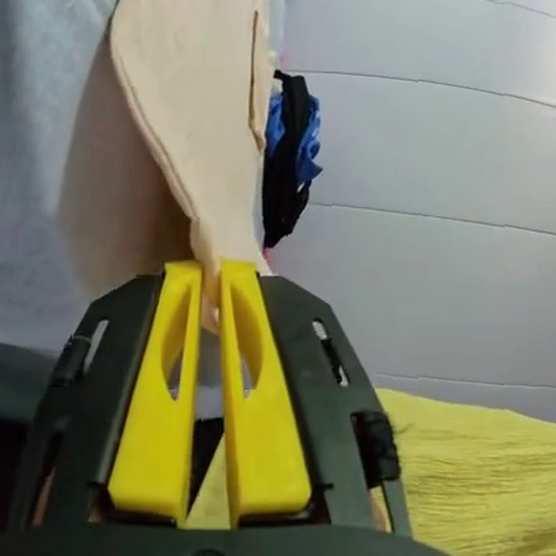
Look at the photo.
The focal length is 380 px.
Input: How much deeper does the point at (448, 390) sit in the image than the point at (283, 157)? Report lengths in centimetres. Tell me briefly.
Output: Approximately 36 centimetres.
